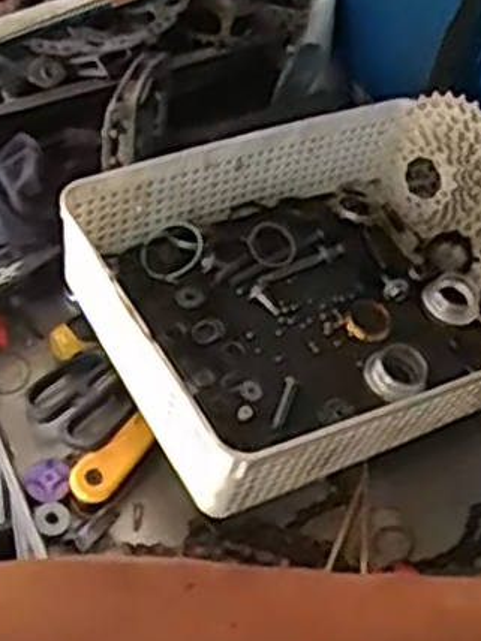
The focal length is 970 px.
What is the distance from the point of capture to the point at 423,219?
0.771 metres

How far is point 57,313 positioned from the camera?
0.761 metres

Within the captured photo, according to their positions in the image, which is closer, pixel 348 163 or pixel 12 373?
pixel 12 373

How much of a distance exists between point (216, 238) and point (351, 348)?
5.12 inches

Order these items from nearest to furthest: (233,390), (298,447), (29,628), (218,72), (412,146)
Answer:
(29,628) < (298,447) < (233,390) < (412,146) < (218,72)

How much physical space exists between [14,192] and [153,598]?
0.433 meters

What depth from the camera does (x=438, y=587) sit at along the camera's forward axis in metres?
0.386

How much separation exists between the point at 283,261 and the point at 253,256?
0.024 m

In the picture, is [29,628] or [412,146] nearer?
[29,628]

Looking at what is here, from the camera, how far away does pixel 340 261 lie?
0.767 metres

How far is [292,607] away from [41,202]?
430mm

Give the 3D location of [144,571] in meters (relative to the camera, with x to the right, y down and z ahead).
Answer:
(-0.034, 0.089, 0.355)

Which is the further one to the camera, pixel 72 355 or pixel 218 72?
pixel 218 72

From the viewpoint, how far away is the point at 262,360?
0.706 meters

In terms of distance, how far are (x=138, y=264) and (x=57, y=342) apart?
3.30 inches

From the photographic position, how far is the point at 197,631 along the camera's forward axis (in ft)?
1.135

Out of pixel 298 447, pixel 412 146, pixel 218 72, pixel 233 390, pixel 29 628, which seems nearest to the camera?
pixel 29 628

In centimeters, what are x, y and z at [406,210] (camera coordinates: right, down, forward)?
(13.1, -8.8, 78.2)

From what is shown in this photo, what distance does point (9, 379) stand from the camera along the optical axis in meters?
0.732

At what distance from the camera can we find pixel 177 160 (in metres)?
0.711

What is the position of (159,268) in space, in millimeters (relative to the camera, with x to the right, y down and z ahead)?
(-60, -39, 726)

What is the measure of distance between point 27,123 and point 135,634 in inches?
20.67

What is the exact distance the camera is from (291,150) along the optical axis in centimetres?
76.9
